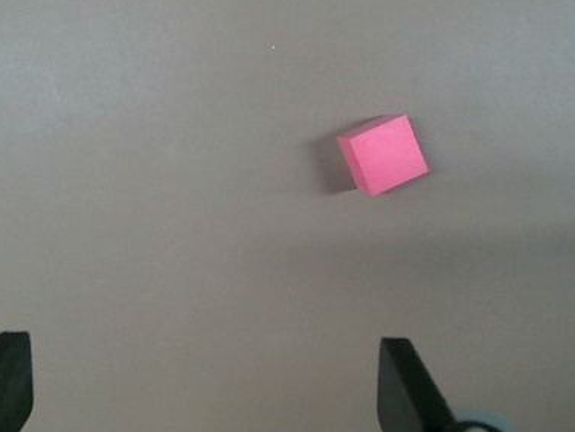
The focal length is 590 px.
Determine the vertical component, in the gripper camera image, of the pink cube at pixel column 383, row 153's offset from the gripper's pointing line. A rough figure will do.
0.02 m up
